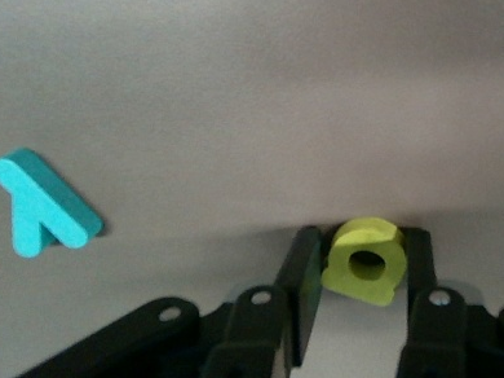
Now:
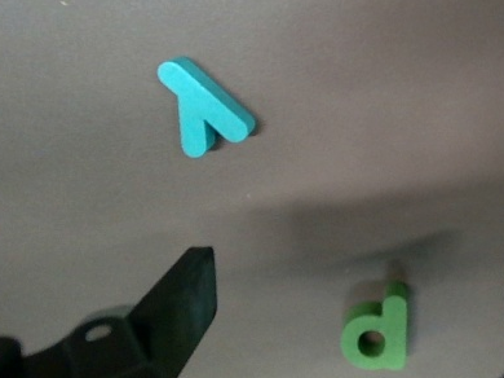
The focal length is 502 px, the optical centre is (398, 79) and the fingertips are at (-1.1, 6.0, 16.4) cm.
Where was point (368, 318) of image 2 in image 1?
out of view
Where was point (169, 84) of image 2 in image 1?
[3, 182]
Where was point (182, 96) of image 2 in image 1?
[17, 195]
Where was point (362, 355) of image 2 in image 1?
out of view
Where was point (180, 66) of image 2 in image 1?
[16, 164]
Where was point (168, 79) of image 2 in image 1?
[2, 177]
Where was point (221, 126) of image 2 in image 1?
[59, 230]
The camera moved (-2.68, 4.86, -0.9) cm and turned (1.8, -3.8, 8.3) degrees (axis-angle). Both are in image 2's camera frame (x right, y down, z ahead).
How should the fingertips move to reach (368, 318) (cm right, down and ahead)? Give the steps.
Same point in image 1: out of view, so can't triangulate
Depth ≈ 17.9 cm
Right of the camera = (x - centre x) × depth / focal length = (368 - 398) × 17.9 / 502 = -1.1 cm
Down from the camera = (y - centre y) × depth / focal length = (318 - 79) × 17.9 / 502 = 8.5 cm
From the fingertips = (right, down, depth) - fingertips = (-1.1, 8.5, 17.9) - (-1.1, 6.0, 16.4) = (0.0, 2.5, 1.5) cm
If I closed now, would that point be between the fingertips? no
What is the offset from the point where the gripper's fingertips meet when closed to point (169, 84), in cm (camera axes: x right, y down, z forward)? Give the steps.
Same point in image 1: (3, 182)
Lens distortion: small
Without the rotation = (3, 182) rotated by (-1.8, 3.8, -8.3) degrees = (70, 245)
Shift in y = 245 - 84 = 161 px
Pixels from centre = 245 - 79 = 166 px
Depth = (focal length × move down - pixels from centre × move ahead) / shift = (502 × 4.86 - 166 × (-0.9)) / 161 = (2439.72 - (-149.4)) / 161 = 2589.12 / 161 = 16.1 cm
Right of the camera = (x - centre x) × depth / focal length = (169 - 398) × 16.1 / 502 = -7.3 cm
Down from the camera = (y - centre y) × depth / focal length = (84 - 79) × 16.1 / 502 = 0.2 cm
From the fingertips = (right, down, depth) - fingertips = (-7.3, 0.2, 16.1) - (-1.1, 6.0, 16.4) = (-6.2, -5.8, -0.3) cm
If I closed now, would that point be between the fingertips? no
